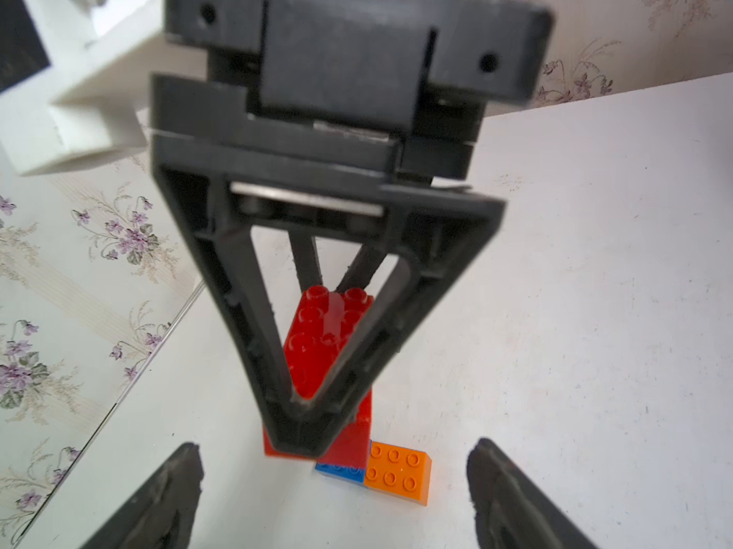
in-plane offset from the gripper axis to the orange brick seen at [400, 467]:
Right: 50 mm, down: 177 mm.
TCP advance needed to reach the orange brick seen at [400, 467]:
116 mm.
